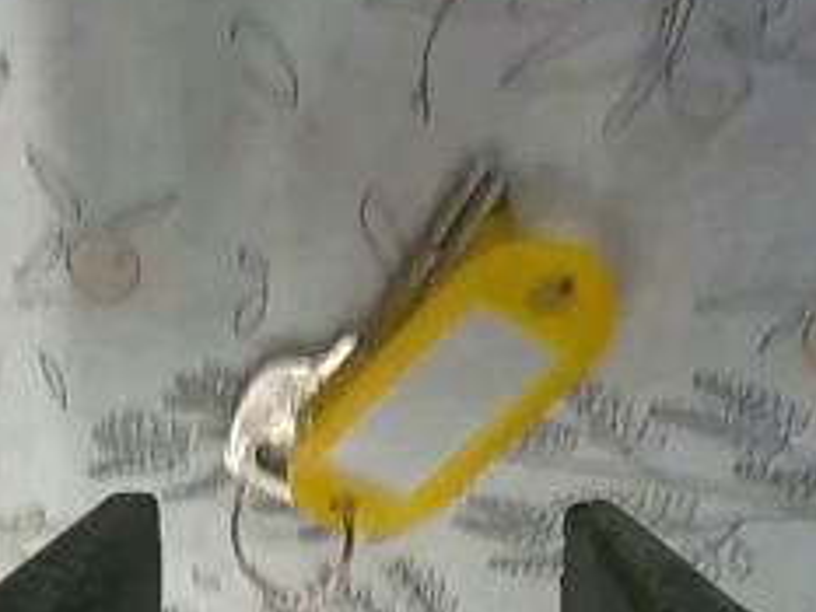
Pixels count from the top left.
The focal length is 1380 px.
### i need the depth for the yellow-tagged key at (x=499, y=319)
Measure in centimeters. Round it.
16 cm.

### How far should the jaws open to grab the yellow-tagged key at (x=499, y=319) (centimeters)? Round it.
2 cm.

